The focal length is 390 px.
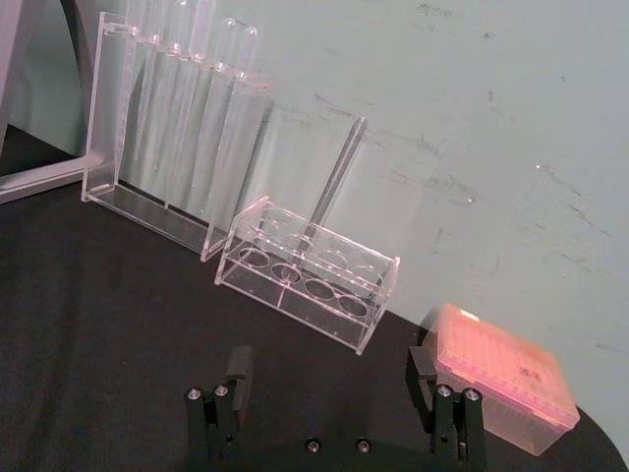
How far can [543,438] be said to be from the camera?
1.008 feet

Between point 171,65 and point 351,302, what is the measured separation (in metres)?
0.316

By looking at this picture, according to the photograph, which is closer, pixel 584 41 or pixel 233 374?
pixel 233 374

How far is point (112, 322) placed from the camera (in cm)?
28.9

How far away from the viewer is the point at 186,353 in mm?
289

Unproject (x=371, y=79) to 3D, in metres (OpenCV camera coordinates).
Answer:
(0.054, -0.145, 0.355)

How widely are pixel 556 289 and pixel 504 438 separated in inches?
5.87

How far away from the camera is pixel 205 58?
341mm

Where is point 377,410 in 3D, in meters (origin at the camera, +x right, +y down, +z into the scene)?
(0.053, 0.140, 0.309)

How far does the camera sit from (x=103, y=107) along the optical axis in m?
0.376

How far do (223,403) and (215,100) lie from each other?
0.348 metres

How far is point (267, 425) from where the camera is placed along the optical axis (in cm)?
26.4

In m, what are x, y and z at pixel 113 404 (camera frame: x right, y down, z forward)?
(-0.123, 0.104, 0.237)

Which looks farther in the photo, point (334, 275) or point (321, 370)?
point (334, 275)

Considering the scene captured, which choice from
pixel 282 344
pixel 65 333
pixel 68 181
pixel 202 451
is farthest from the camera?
pixel 68 181

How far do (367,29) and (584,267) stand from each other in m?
0.297

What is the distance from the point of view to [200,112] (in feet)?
1.370

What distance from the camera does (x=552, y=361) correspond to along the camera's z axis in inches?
14.24

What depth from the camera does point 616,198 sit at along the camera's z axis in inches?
12.97

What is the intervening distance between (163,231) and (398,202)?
0.247 meters

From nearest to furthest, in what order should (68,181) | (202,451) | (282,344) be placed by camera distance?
(202,451), (282,344), (68,181)

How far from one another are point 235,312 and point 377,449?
0.260 metres

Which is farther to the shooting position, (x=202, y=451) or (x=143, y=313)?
(x=143, y=313)
